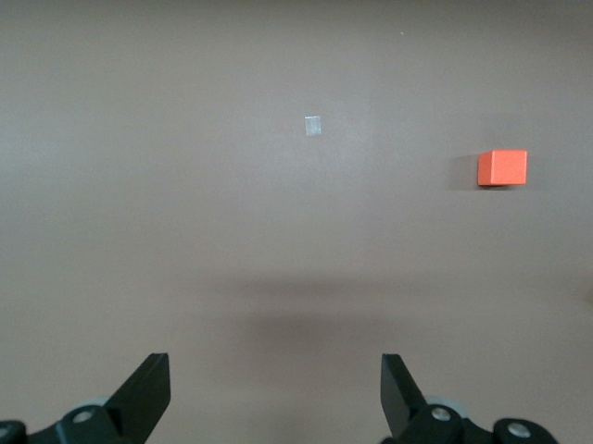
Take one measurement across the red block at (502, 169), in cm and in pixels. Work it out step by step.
Actual span ≈ 5.2 cm
Opposite edges: (502, 149), (502, 185)
Span in pixels = 185 − 149 = 36 px
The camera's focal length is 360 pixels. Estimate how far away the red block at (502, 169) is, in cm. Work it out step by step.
Depth = focal length × actual span / span in pixels = 360 × 5.2 / 36 = 52.0 cm
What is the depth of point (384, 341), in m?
0.597
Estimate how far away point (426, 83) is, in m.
0.559
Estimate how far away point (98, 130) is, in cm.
60.1
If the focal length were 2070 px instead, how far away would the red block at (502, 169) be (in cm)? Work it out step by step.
Depth = focal length × actual span / span in pixels = 2070 × 5.2 / 36 = 299.0 cm
